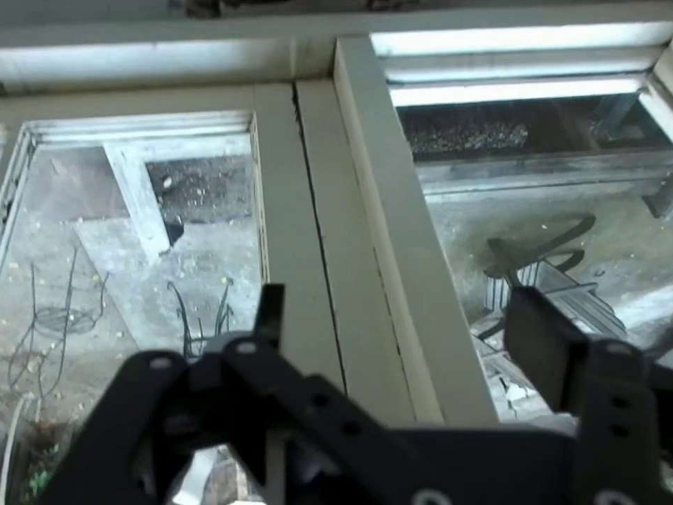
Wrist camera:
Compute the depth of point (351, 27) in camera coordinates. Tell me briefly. 56.3 cm from the camera.
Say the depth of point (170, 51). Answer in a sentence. The depth is 53.0 cm.
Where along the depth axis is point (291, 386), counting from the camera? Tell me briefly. Looks like 9.8 cm.
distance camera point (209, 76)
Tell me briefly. Somewhere near 56.0 cm.
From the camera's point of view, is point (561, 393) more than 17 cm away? no
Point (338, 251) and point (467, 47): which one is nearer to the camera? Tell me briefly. point (338, 251)
